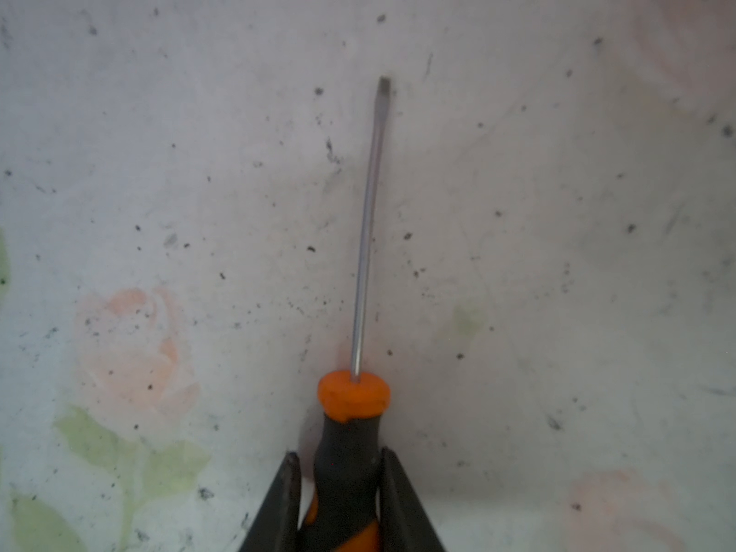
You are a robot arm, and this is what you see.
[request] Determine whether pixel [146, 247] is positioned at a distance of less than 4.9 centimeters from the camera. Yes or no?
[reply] No.
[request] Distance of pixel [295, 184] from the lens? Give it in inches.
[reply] 3.4 inches.
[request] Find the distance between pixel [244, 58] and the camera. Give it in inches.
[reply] 3.2 inches.
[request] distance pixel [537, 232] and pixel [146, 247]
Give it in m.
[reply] 0.111 meters.
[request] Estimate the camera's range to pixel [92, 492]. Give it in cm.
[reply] 9.5 centimeters.
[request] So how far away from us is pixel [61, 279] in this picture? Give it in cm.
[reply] 8.7 centimeters.
